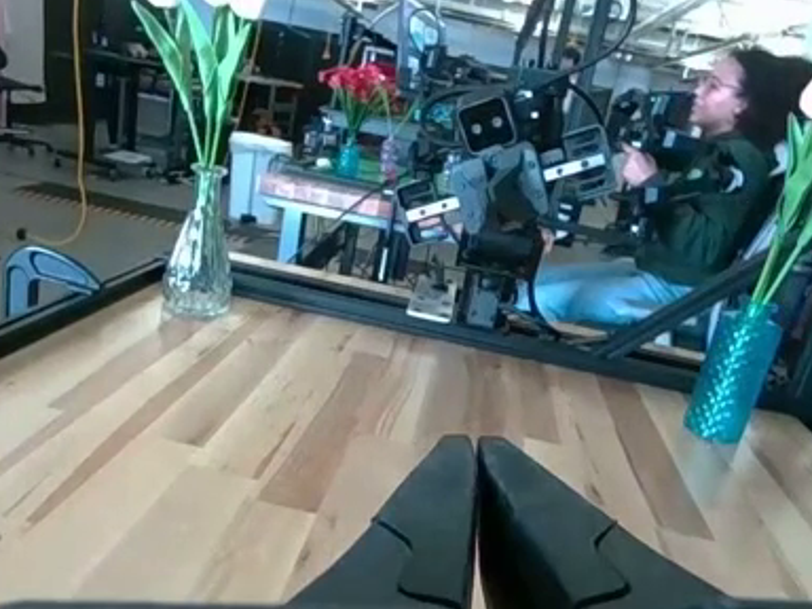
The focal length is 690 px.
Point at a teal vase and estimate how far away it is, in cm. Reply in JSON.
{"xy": [743, 349], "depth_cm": 61.7}
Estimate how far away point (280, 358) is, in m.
0.628
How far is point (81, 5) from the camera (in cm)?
457.6
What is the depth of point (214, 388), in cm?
54.6
